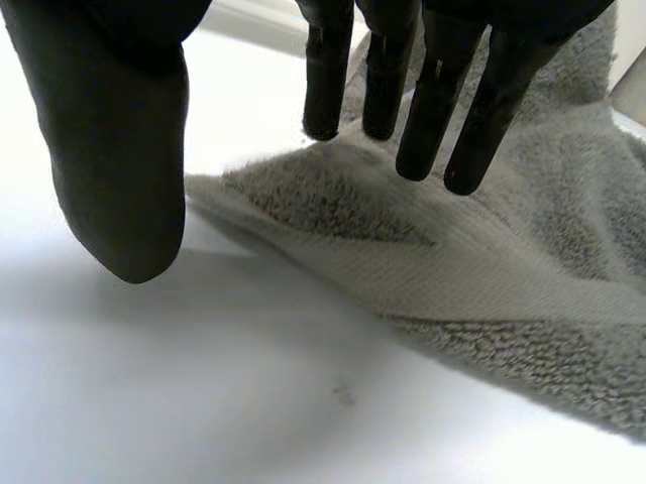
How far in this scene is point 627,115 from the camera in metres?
0.747
